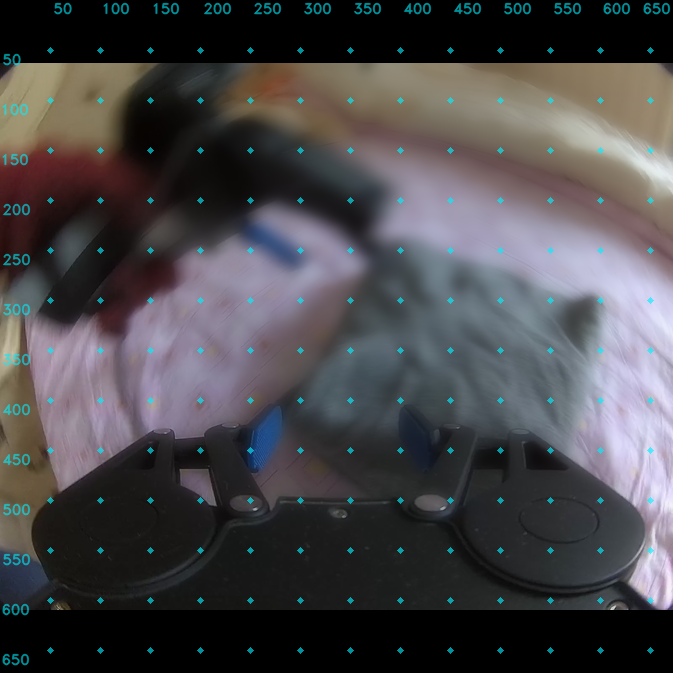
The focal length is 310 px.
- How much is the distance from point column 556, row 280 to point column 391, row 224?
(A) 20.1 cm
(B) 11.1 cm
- (A) 20.1 cm
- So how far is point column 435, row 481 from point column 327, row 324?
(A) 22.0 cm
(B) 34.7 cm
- (A) 22.0 cm
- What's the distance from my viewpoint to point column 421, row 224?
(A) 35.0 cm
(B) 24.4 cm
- (A) 35.0 cm
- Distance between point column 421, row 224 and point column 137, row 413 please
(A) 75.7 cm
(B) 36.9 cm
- (B) 36.9 cm
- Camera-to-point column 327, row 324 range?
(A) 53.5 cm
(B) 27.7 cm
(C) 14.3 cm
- (B) 27.7 cm
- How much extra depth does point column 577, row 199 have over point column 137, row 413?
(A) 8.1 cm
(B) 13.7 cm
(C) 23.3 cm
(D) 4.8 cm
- (B) 13.7 cm
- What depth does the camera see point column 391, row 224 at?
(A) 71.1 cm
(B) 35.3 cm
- (B) 35.3 cm
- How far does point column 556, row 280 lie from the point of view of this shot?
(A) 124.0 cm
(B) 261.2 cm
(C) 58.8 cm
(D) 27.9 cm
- (D) 27.9 cm
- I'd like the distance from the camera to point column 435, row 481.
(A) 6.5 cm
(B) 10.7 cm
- (A) 6.5 cm
